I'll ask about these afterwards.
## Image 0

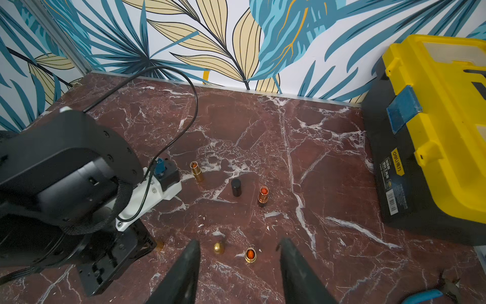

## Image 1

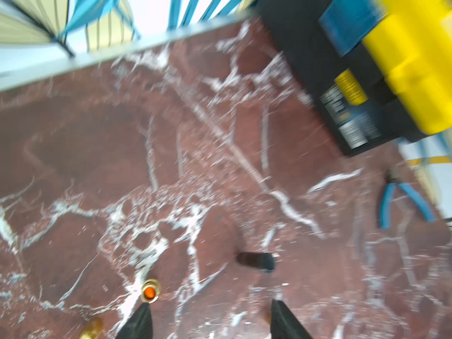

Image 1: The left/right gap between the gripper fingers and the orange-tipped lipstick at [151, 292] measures 2.5 inches left.
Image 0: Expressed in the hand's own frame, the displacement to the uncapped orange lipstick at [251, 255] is 0.7 inches right, 6.7 inches down and 4.3 inches forward.
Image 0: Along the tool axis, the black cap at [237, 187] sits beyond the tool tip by 8.3 inches.
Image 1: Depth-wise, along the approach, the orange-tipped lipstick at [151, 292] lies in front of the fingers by 3.5 inches.
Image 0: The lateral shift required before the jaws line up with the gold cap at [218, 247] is 1.4 inches left.
